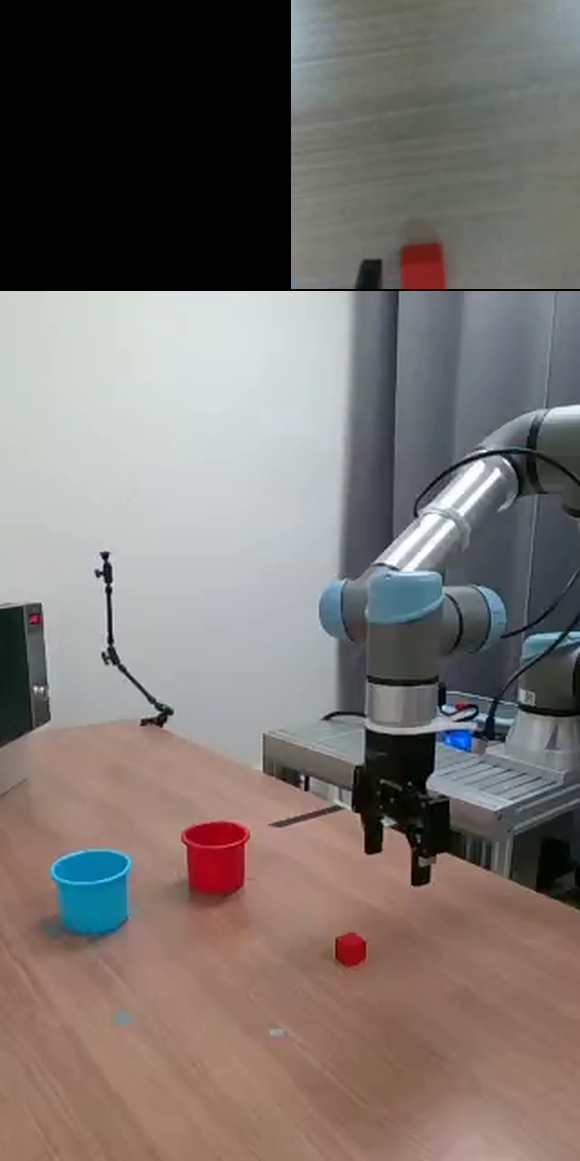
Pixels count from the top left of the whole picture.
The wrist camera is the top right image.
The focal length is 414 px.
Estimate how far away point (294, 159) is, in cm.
25.7
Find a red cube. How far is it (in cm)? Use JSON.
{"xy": [421, 266], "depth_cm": 23.9}
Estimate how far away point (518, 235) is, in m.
0.27
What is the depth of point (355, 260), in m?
0.27
